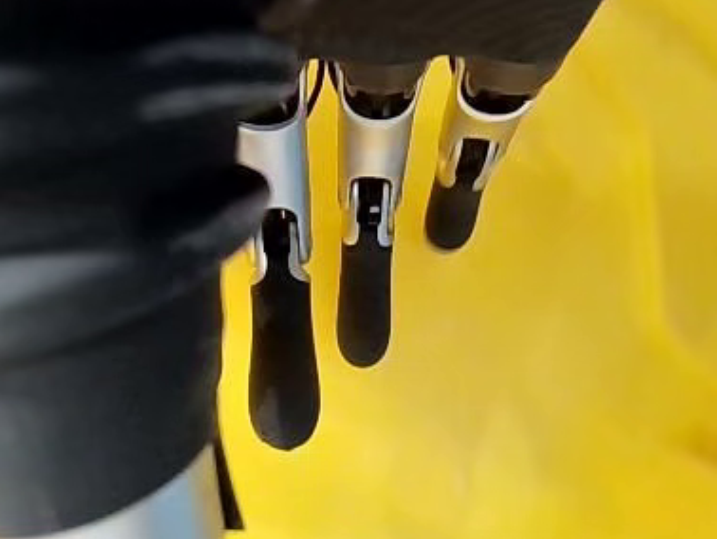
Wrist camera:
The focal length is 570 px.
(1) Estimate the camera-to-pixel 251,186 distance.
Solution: ~6.0 cm
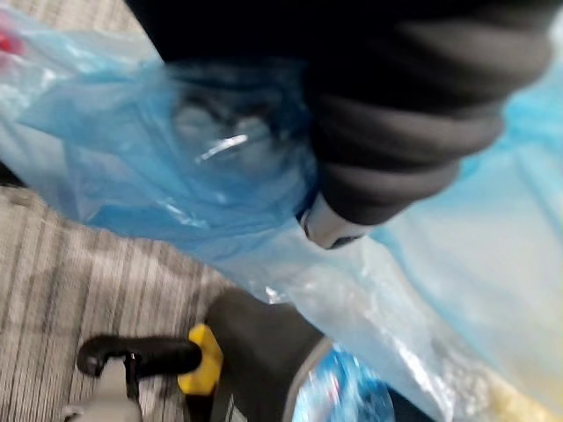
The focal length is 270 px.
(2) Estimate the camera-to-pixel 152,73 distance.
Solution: ~9.8 cm
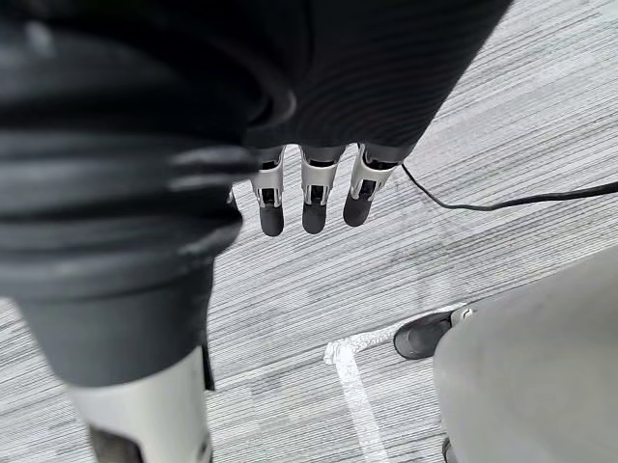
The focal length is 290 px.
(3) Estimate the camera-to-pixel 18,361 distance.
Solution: ~84.1 cm
